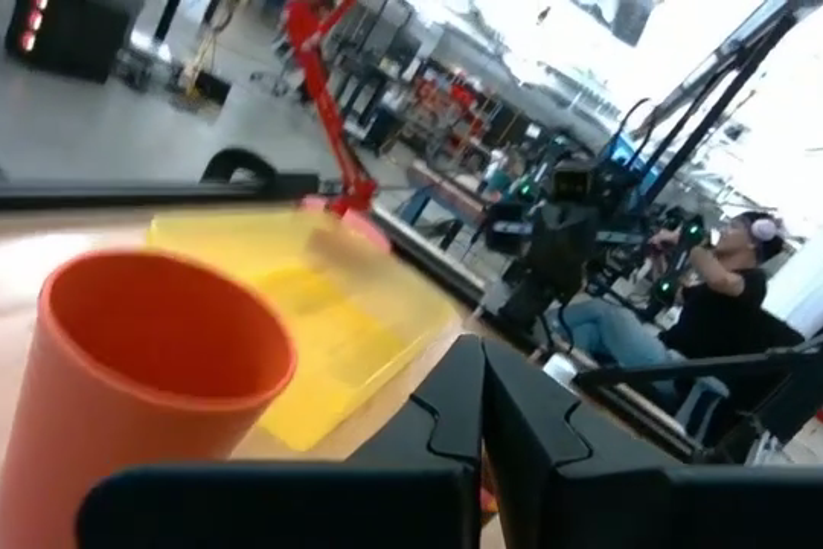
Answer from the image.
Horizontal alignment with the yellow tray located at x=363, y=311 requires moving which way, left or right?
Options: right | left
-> left
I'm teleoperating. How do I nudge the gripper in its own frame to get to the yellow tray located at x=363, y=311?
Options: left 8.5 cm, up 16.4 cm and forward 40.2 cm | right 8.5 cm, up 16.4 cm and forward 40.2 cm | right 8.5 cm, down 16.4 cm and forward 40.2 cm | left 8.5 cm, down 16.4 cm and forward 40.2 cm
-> left 8.5 cm, down 16.4 cm and forward 40.2 cm
